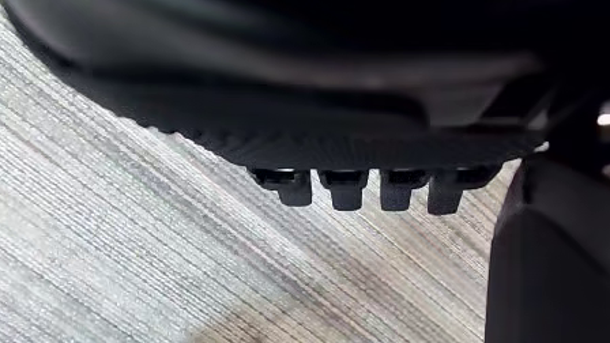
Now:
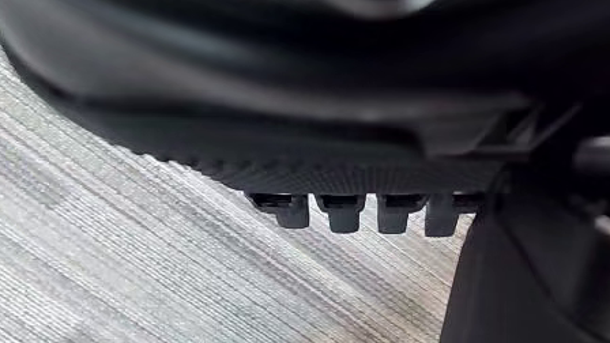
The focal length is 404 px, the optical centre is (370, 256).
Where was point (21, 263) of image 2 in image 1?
out of view
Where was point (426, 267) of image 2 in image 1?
[385, 233]
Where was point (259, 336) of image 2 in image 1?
[190, 299]
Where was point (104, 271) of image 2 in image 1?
[1, 212]
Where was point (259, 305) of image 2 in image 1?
[192, 263]
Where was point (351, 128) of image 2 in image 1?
on the gripper
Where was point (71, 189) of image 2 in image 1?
out of view
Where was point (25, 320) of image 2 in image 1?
out of view
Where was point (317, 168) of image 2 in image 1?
on the gripper
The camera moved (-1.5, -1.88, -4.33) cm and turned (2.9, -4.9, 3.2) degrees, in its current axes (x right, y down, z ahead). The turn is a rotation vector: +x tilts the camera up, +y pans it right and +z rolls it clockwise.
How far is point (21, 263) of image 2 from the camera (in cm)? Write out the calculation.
Match in image 1: out of view, so can't triangulate
Depth: about 41.3 cm
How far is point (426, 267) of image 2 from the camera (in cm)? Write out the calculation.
Match in image 1: (385, 233)
Lens distortion: small
Without the rotation = (385, 233) rotated by (-2.9, 4.9, -3.2) degrees = (419, 252)
Parallax in y = 252 - 267 = -15 px
Pixels from centre = 252 - 256 = -4 px
Depth = (focal length * move down - pixels from centre * move ahead) / parallax = (404 * (-1.88) - (-4) * (-4.33)) / (-15) = (-759.52 - 17.32) / (-15) = -776.84 / (-15) = 51.8 cm
